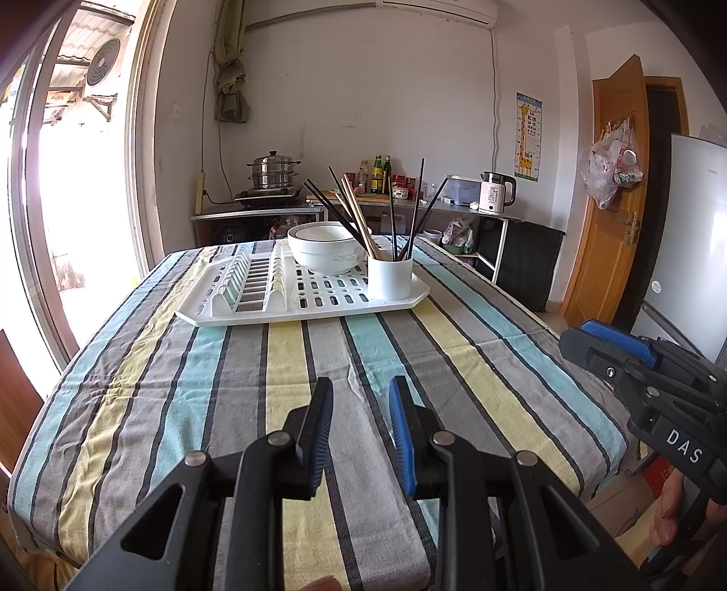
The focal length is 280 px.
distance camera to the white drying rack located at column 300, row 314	14 in.
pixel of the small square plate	Not found.
